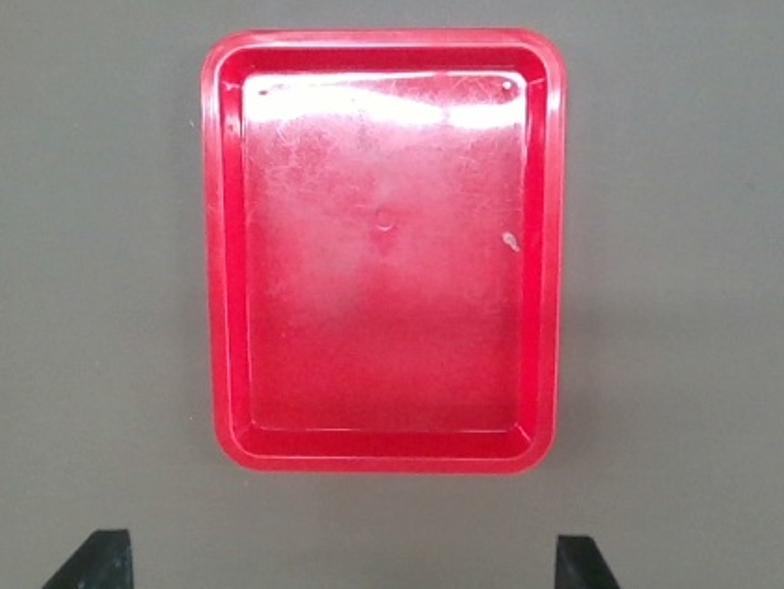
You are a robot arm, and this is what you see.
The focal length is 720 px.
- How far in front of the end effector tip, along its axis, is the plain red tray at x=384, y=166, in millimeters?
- 406 millimeters
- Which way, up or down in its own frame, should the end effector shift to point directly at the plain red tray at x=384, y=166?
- up
